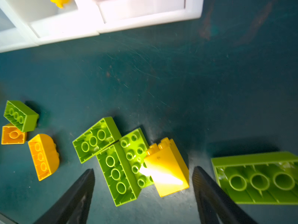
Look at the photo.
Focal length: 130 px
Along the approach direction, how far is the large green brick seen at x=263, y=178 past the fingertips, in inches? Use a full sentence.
The forward offset of the large green brick seen at x=263, y=178 from the gripper's fingertips along the approach axis is 0.3in.
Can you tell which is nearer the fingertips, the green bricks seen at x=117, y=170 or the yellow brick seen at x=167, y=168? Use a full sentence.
Of the green bricks seen at x=117, y=170 and the yellow brick seen at x=167, y=168, the one closer to the gripper's fingertips is the yellow brick.
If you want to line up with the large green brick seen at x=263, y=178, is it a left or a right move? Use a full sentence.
To center on the large green brick seen at x=263, y=178, the arm must translate right.
